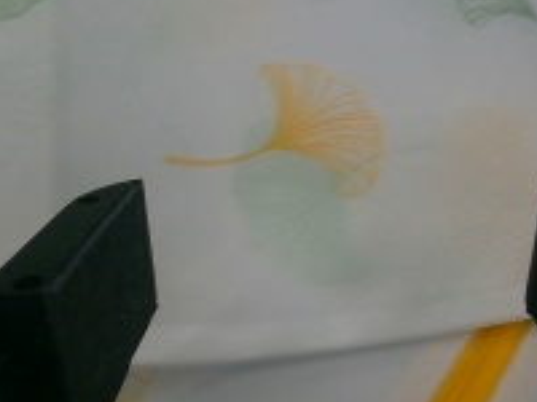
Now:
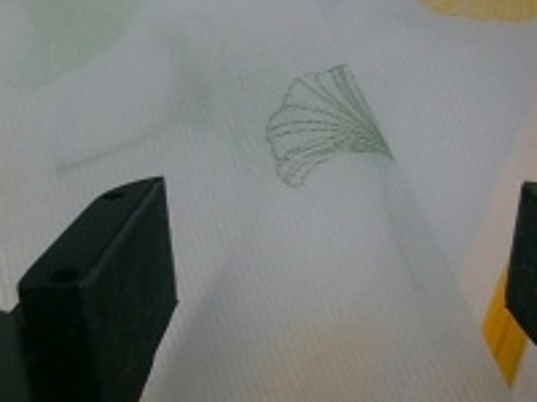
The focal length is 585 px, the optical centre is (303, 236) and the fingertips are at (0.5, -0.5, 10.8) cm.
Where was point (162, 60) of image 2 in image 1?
out of view
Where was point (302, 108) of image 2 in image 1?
out of view
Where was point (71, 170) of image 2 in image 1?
[320, 0]
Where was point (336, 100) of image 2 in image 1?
out of view
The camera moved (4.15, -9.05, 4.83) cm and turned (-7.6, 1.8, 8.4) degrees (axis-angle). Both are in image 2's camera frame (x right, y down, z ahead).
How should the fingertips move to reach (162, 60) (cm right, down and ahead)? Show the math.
Match in image 1: out of view, so can't triangulate
Depth: about 15.3 cm
Right of the camera = (x - centre x) * depth / focal length = (162 - 303) * 15.3 / 585 = -3.7 cm
Down from the camera = (y - centre y) * depth / focal length = (60 - 236) * 15.3 / 585 = -4.6 cm
Offset = (right, down, depth) - fingertips = (-3.7, -4.6, 15.3) - (0.5, -0.5, 10.8) = (-4.2, -4.1, 4.5) cm
Would the fingertips close on that exact spot? no
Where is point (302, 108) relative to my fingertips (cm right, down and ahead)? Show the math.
Match in image 1: out of view, so can't triangulate
Depth: about 14.6 cm
Right of the camera = (x - centre x) * depth / focal length = (302 - 303) * 14.6 / 585 = 0.0 cm
Down from the camera = (y - centre y) * depth / focal length = (108 - 236) * 14.6 / 585 = -3.2 cm
Offset = (right, down, depth) - fingertips = (0.0, -3.2, 14.6) - (0.5, -0.5, 10.8) = (-0.5, -2.7, 3.8) cm
Would the fingertips close on that exact spot? no
